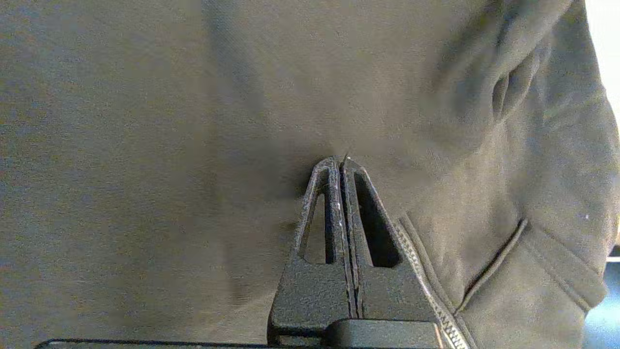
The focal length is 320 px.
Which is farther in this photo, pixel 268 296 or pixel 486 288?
pixel 486 288

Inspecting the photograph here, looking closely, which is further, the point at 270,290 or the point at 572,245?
the point at 572,245

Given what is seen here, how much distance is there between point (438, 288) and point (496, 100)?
4.81 inches

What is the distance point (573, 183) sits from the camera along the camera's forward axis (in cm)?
23.6

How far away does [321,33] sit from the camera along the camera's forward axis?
0.409 feet

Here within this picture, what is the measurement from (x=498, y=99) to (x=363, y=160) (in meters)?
0.118

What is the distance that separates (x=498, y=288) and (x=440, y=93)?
133mm

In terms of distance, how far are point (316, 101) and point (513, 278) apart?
0.187 meters

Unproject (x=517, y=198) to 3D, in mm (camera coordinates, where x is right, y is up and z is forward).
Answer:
(148, -14, 222)

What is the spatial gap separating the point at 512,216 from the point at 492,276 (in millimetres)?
48

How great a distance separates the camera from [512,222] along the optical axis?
0.220 meters

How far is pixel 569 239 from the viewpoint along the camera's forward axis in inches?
9.16

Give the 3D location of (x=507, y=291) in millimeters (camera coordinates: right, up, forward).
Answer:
(131, -75, 207)

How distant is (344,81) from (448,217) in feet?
0.340

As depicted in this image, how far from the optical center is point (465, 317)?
0.619 feet

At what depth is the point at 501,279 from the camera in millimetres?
205

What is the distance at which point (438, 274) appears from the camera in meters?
0.178

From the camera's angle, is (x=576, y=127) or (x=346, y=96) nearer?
(x=346, y=96)

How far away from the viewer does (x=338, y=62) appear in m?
0.132

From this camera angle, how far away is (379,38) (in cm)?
14.5

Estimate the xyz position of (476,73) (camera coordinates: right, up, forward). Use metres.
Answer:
(0.098, 0.062, 0.185)
